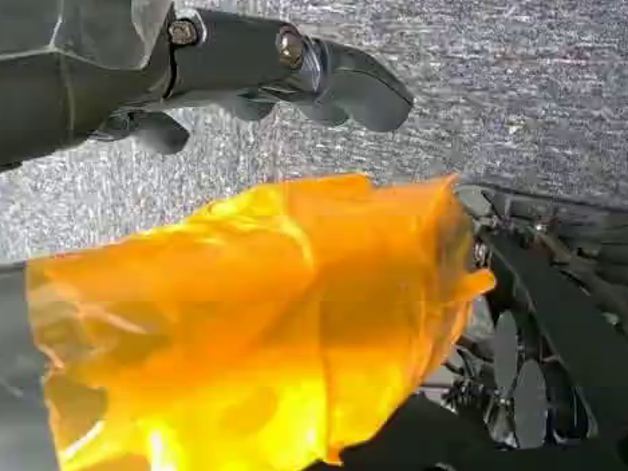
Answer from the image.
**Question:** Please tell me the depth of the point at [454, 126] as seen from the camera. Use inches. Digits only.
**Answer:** 24.1

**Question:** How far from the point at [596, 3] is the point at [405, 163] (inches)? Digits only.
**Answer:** 8.9

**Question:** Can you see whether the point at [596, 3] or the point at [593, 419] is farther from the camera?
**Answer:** point at [596, 3]

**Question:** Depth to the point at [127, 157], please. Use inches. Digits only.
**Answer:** 34.9

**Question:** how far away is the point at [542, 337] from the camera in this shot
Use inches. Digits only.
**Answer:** 13.5

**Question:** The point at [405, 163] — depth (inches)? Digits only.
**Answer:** 25.6

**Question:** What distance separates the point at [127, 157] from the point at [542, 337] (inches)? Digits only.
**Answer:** 28.2

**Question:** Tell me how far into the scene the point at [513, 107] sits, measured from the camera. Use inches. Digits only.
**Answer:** 22.7

